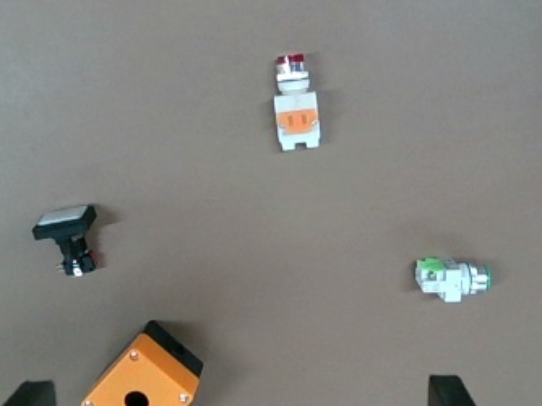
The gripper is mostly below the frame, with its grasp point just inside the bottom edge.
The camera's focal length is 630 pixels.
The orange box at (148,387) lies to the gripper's left.
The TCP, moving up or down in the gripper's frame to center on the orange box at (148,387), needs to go 18 cm down.
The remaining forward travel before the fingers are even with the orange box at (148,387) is 38 cm.
